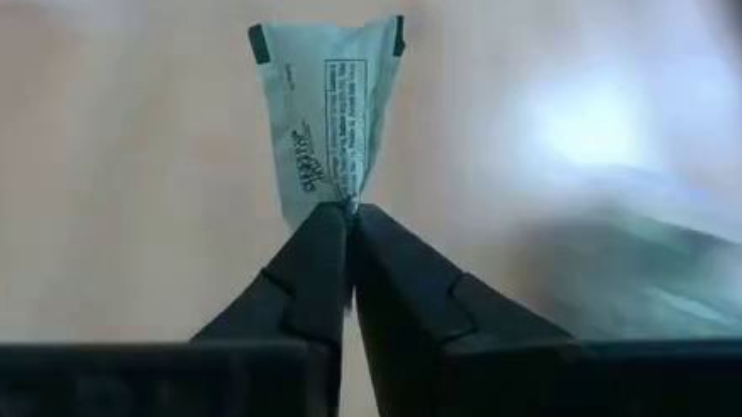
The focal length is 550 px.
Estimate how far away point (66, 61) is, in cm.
19.3
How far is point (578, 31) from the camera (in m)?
0.33
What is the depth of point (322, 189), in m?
0.11
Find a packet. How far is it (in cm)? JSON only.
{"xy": [327, 65], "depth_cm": 10.8}
